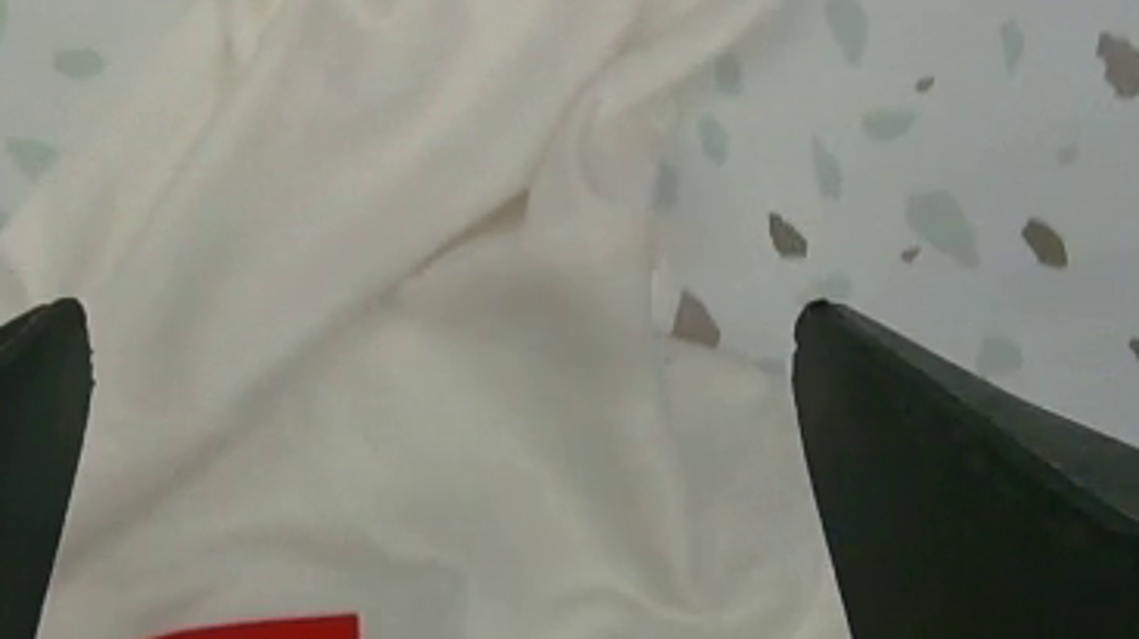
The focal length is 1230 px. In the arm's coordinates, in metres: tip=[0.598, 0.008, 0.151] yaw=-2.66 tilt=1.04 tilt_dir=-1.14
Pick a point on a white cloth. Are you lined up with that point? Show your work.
White cloth: at (352, 240)
Going straight down, the gripper lands at: (400, 360)
Gap right in the image ≈ -0.011 m
Gap up in the image ≈ 0.027 m
Image right, in the arm's axes = (cos(yaw), sin(yaw)) = (cos(-2.66), sin(-2.66)) = (-0.886, -0.463)
Image up, in the arm's axes = (-sin(yaw), cos(yaw)) = (0.463, -0.886)
Move = gap right × image right + gap up × image up = -0.011 × (-0.886, -0.463) + 0.027 × (0.463, -0.886) = (0.022, -0.019) m
Goal = tip + move = (0.598, 0.008) + (0.022, -0.019) = (0.620, -0.011) m
Length of the move = √(0.022² + (-0.019)²) = 0.029 m
Lined up (within 0.02 m)? 0.029 ≥ 0.02, so no
